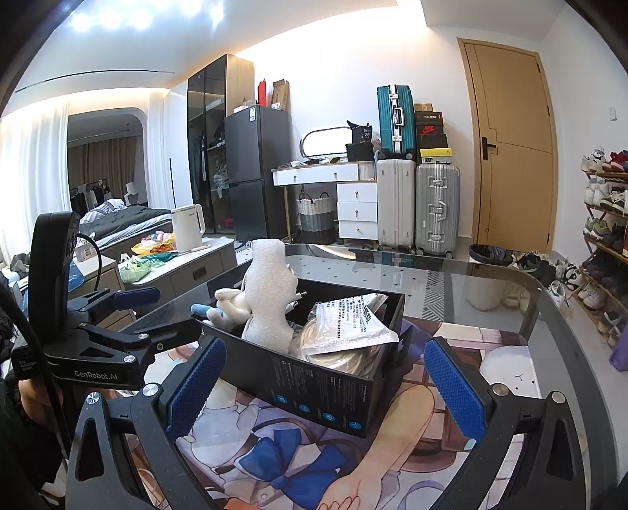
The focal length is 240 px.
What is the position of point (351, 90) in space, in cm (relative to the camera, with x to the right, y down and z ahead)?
(25.3, -182.1, 191.3)

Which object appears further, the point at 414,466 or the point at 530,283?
the point at 530,283

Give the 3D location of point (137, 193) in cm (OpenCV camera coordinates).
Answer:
(-340.4, -142.5, 320.1)

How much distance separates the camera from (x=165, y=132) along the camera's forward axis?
2539 millimetres

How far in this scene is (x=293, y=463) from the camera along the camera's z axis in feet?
0.452

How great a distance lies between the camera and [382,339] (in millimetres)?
162

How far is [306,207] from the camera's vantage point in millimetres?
2128

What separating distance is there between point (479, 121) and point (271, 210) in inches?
88.39

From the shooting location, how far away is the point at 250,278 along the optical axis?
19.0 centimetres

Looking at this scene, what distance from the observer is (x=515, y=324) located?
276 millimetres

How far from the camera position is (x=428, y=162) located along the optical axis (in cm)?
162.5

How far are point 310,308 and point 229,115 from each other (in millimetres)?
2735

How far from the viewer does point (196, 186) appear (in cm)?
266.7

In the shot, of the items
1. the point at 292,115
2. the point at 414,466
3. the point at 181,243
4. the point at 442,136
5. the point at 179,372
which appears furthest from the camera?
the point at 292,115

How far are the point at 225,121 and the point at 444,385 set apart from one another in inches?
112.45

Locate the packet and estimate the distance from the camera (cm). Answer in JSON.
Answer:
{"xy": [349, 317], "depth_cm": 20.7}

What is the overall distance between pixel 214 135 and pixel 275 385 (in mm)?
3018

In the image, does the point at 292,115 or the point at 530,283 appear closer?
the point at 530,283
